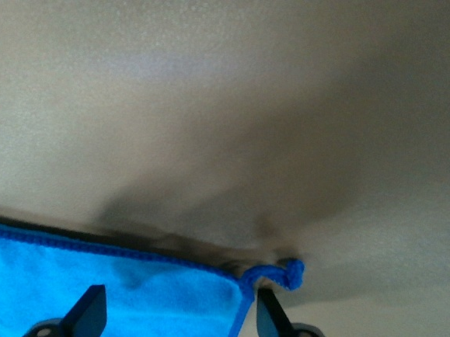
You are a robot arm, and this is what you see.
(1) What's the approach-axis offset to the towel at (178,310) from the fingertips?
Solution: Something like 5 millimeters.
